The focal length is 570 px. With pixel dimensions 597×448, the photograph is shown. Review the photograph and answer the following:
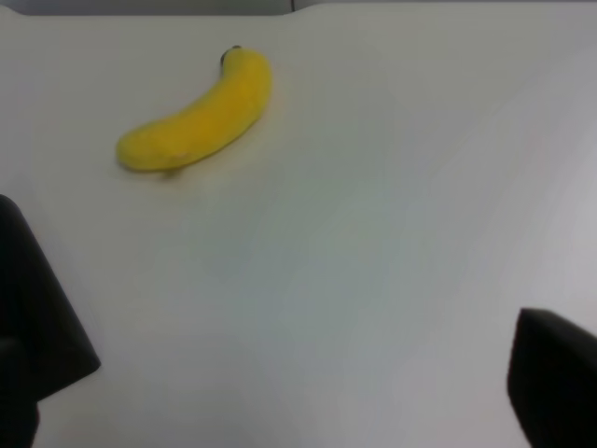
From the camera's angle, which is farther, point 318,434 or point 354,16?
point 354,16

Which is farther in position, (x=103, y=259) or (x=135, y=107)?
(x=135, y=107)

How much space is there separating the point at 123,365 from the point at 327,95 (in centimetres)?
30.2

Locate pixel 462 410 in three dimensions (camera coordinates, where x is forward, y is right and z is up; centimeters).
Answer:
(36.3, 9.9, -10.9)

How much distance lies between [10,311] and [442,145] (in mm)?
357

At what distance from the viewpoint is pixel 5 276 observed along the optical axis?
40.3 cm

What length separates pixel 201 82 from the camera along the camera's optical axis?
0.563 metres

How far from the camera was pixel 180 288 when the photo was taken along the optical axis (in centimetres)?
42.7

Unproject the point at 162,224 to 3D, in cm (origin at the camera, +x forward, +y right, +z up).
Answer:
(46.3, -11.4, 0.9)

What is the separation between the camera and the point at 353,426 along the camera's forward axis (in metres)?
0.362

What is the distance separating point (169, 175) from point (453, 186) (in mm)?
239

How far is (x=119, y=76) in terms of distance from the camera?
1.882ft

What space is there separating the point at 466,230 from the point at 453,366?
4.42 inches

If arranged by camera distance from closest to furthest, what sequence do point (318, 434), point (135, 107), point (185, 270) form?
1. point (318, 434)
2. point (185, 270)
3. point (135, 107)

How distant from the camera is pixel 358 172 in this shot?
18.97 inches

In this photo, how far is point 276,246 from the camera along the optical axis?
44.3 cm

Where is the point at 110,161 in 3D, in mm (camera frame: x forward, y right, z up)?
(507, -170, 66)

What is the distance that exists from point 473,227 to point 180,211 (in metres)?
0.234

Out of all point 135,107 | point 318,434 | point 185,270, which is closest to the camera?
point 318,434

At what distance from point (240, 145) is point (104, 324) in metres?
0.194

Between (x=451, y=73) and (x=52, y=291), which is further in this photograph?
(x=451, y=73)

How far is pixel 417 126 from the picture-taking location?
1.668 ft

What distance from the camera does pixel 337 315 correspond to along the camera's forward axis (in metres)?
0.406
